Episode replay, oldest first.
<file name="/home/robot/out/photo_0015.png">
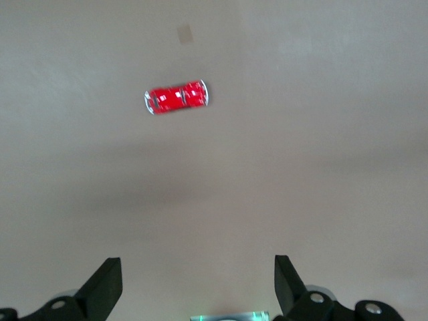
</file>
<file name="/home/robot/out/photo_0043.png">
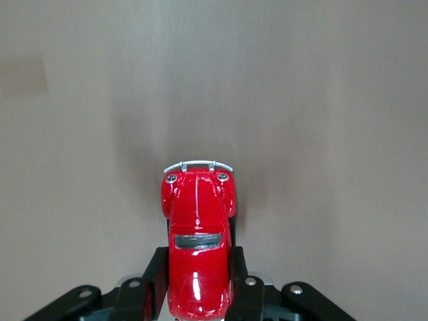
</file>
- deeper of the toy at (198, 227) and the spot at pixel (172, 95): spot at pixel (172, 95)
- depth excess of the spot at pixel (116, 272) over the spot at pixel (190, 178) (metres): 0.034
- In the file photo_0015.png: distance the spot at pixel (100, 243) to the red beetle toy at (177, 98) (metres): 0.372
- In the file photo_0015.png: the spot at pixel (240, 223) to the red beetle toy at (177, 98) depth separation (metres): 0.086
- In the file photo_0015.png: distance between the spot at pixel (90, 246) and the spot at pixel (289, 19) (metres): 0.621
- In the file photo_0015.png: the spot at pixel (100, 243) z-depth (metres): 0.583
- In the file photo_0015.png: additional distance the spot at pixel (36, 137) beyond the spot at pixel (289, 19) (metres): 0.069
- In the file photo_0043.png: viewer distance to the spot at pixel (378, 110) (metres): 0.166
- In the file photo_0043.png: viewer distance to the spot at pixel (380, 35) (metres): 0.161
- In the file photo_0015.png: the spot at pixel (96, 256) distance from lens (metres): 0.593
